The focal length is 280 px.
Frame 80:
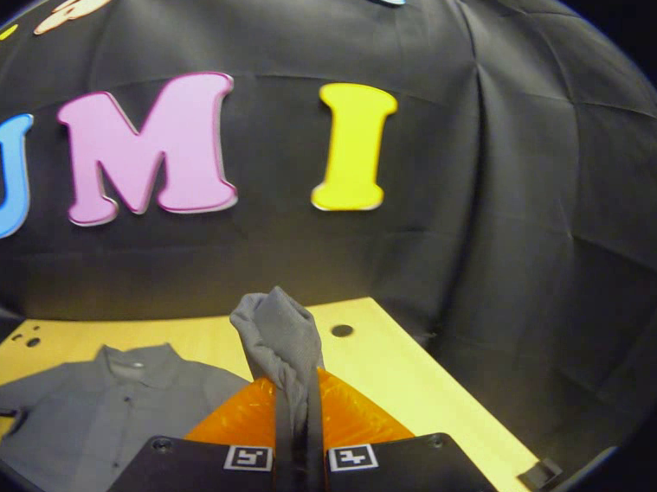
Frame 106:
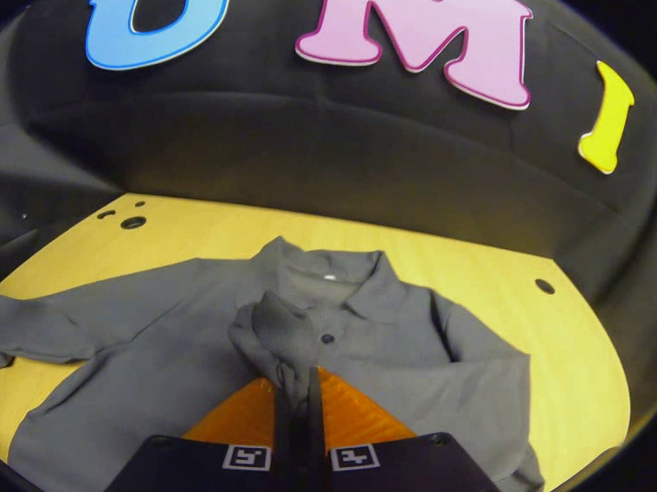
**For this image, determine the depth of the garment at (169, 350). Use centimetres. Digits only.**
22.2

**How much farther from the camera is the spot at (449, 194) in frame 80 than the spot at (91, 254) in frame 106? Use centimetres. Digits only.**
30.7

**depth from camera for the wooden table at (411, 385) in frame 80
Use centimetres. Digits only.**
39.6

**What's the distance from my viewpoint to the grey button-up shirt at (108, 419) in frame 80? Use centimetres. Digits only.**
25.2

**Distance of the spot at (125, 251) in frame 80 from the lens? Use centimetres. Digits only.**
46.6

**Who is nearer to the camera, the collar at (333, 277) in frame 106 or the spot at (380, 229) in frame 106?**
collar at (333, 277) in frame 106

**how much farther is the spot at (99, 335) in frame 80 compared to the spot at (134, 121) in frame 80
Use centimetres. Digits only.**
13.0

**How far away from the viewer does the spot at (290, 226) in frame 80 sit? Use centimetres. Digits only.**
56.3

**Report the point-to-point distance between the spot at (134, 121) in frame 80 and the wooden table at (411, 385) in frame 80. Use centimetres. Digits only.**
71.0

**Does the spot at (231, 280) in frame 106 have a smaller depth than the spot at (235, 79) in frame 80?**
Yes

